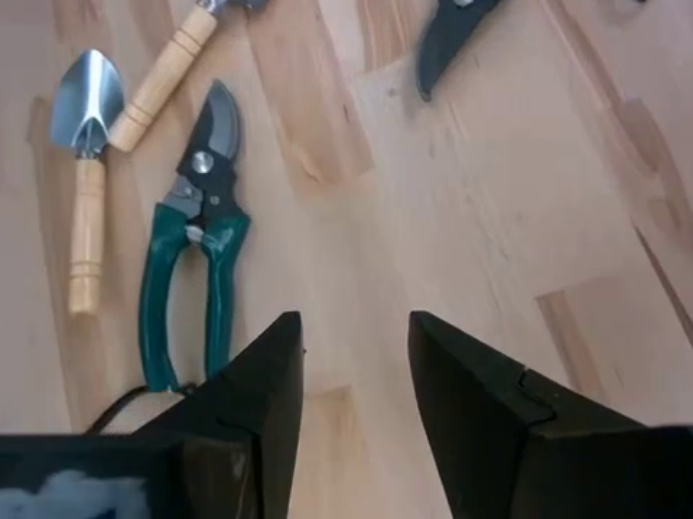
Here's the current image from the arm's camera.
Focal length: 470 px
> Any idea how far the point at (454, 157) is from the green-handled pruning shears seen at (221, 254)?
11.9 cm
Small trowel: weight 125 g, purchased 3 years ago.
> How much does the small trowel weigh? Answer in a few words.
125 g
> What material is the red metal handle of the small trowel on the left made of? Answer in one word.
Wood
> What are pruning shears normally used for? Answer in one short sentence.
They are used to cut stems and small branches from plants.
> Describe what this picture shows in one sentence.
A robot gripper's two black fingers hover over a light wooden surface with small gardening tools, including a trowel and pruning shears.
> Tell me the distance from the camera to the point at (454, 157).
21.4 cm
